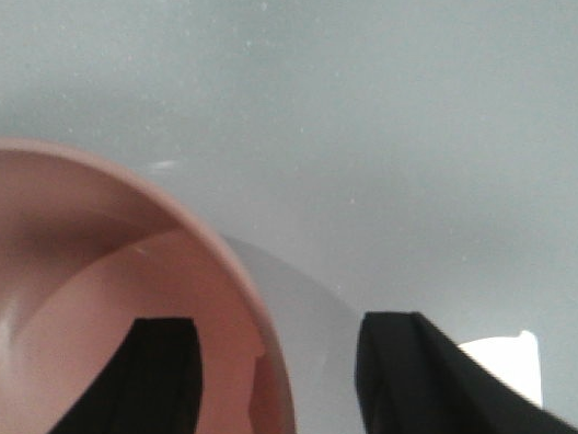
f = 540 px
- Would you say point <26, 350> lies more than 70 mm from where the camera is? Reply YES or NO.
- YES
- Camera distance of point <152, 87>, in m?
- 0.175 m
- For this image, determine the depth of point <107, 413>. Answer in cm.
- 8.0 cm
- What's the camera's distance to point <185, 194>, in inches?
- 7.0 in
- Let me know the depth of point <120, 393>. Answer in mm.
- 84 mm
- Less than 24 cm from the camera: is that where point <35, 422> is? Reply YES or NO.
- YES
